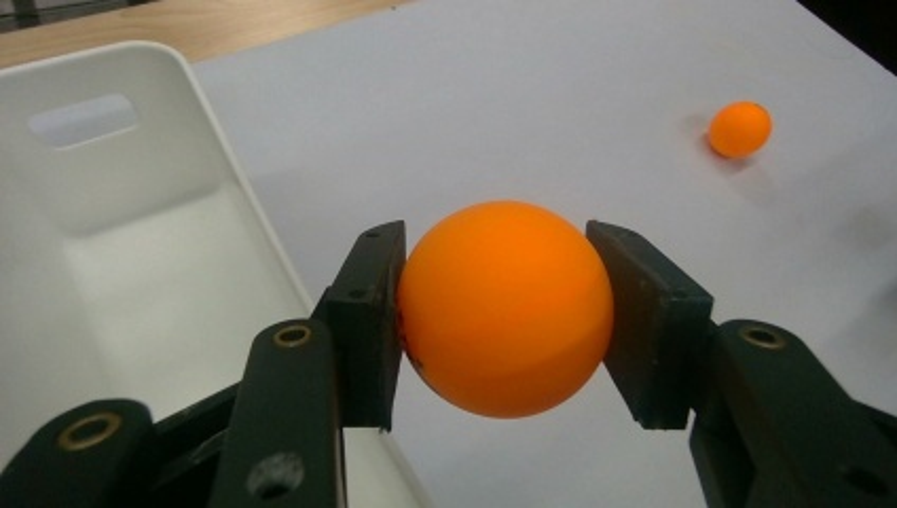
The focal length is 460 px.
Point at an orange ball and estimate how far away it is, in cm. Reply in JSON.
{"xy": [506, 299], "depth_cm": 7.9}
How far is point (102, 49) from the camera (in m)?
0.194
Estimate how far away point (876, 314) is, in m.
0.307
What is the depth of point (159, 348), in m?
0.232
